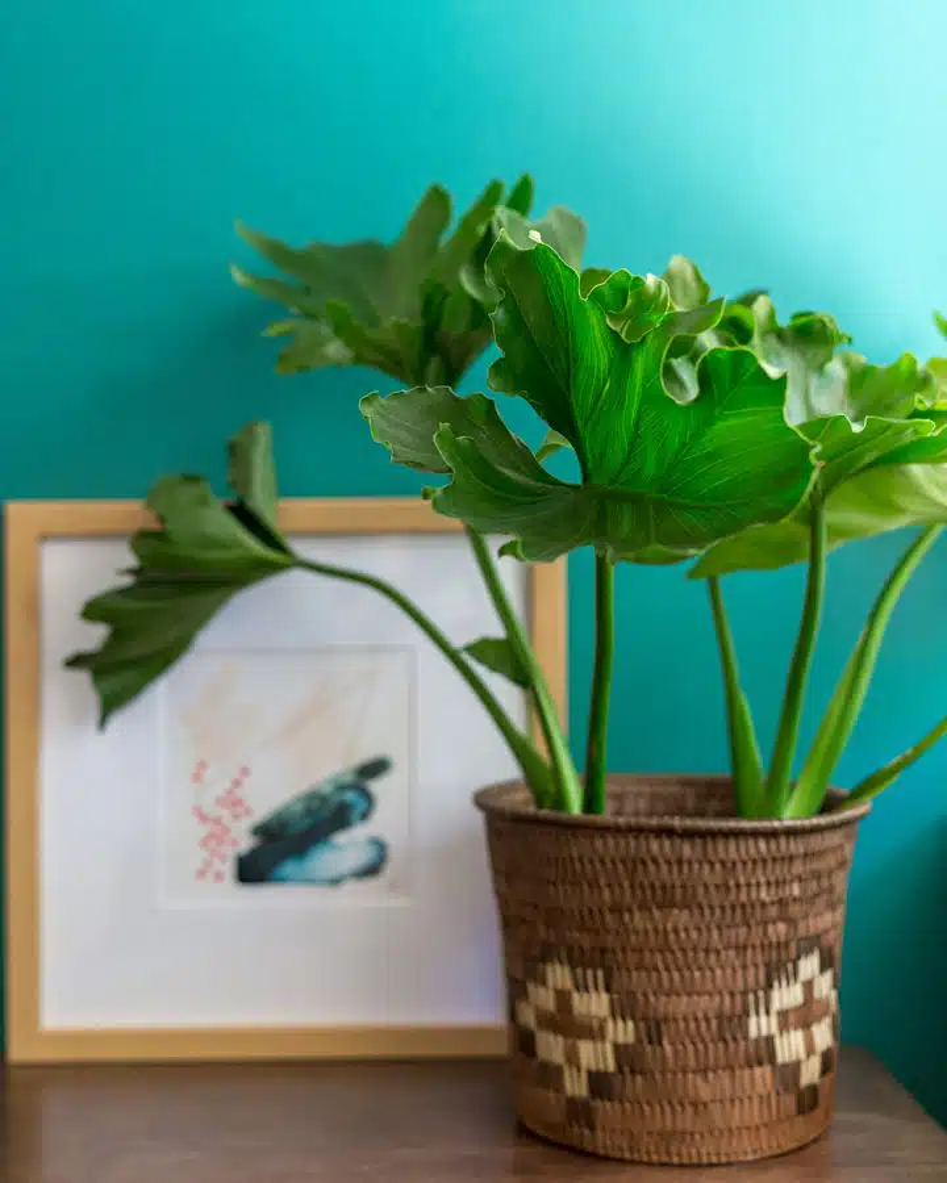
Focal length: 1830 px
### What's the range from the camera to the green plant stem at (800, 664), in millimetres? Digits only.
1088

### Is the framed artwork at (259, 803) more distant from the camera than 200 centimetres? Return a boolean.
False

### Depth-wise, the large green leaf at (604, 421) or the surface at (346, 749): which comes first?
large green leaf at (604, 421)

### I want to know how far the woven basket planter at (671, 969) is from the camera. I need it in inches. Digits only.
41.8

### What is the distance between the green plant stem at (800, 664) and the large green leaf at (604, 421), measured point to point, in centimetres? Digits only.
23.7

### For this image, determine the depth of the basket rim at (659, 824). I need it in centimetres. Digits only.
104.8

